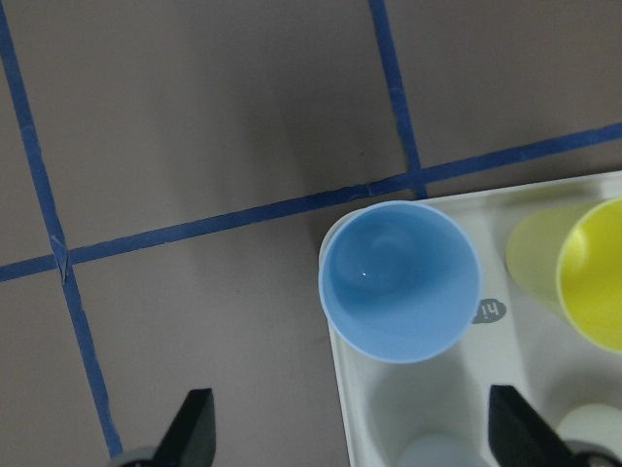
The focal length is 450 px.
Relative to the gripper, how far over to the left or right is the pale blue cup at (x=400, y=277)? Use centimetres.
right by 4.2
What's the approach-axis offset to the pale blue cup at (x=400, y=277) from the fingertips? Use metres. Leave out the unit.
0.129
